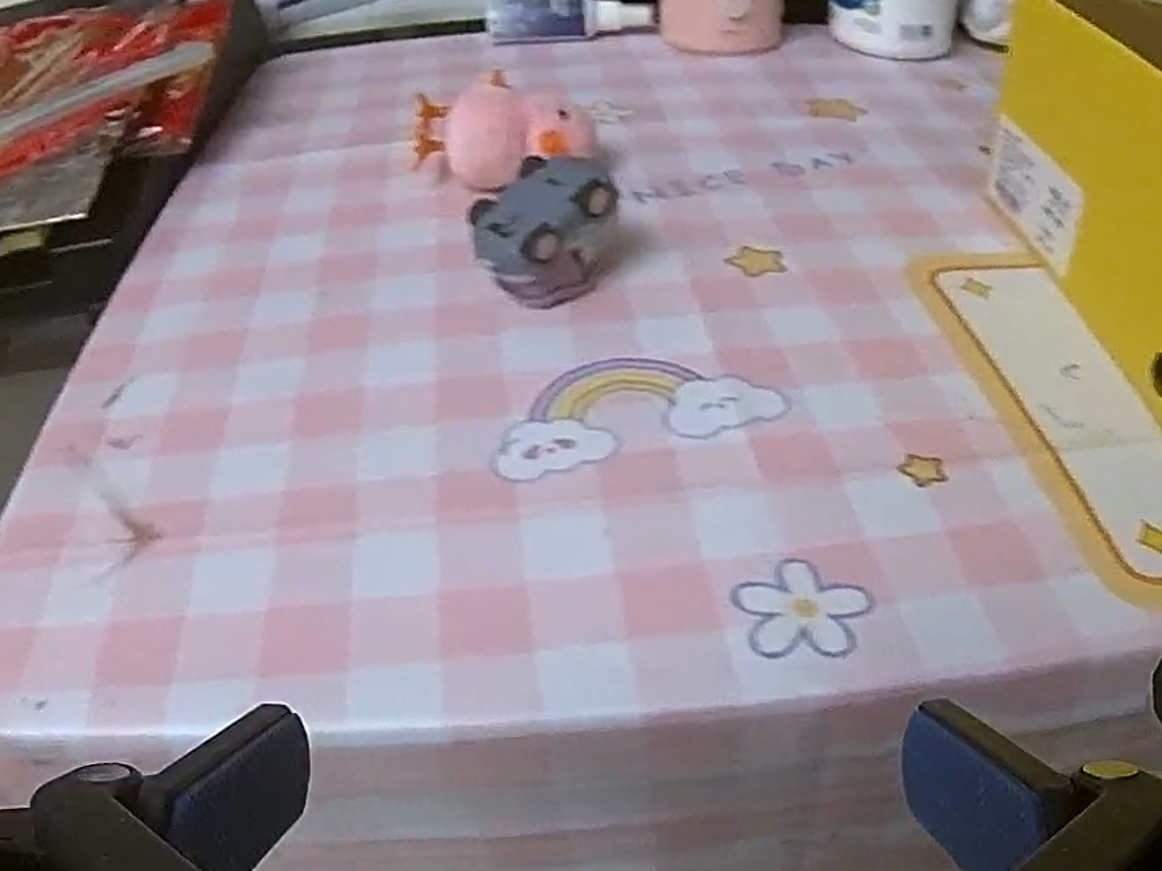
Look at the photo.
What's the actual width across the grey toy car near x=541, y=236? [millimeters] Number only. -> 62
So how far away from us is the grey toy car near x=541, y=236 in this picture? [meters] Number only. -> 0.38
